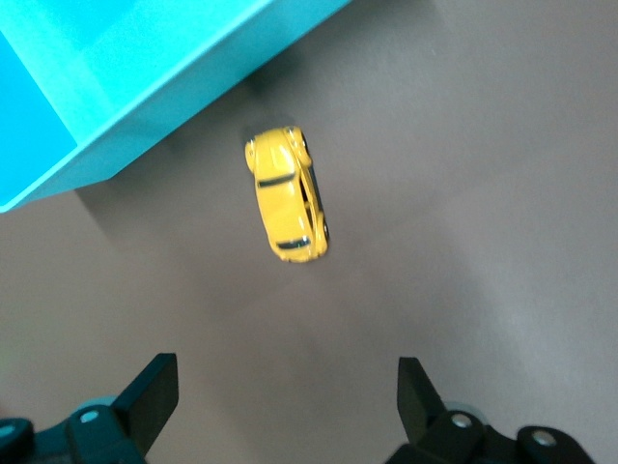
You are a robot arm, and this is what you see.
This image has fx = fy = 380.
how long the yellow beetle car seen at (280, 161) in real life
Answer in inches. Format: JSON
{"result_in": 4.2}
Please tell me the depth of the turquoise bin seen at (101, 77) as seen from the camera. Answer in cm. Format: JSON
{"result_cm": 31.1}
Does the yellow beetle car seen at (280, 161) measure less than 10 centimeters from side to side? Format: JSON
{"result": true}
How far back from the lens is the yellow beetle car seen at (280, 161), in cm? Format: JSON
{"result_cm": 27.8}
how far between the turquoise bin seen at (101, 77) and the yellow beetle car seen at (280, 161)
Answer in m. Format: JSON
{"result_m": 0.175}
